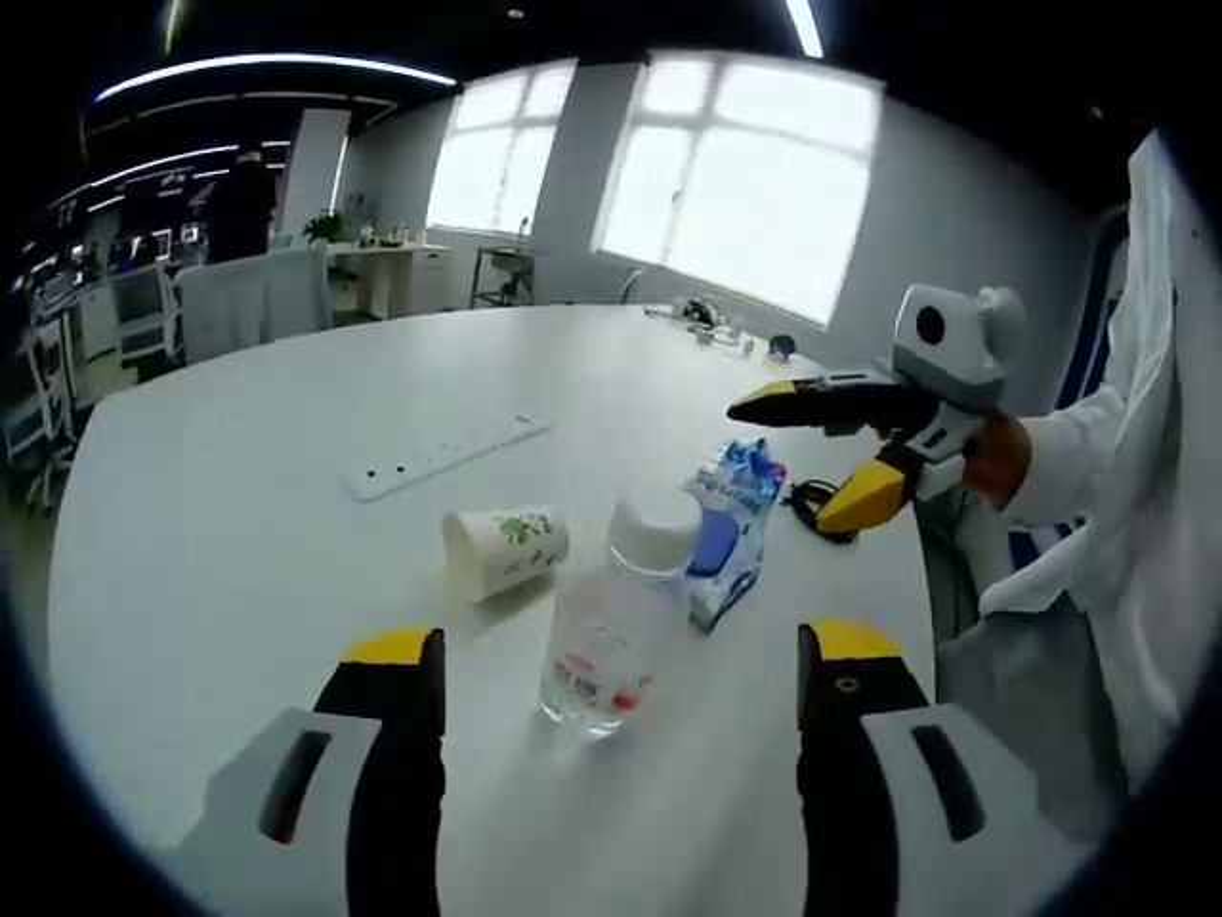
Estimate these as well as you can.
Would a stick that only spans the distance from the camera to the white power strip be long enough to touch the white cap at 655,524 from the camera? Yes
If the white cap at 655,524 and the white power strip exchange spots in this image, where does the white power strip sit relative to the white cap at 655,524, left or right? Right
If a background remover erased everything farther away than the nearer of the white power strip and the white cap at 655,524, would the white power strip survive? No
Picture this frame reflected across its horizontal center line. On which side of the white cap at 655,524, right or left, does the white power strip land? Left
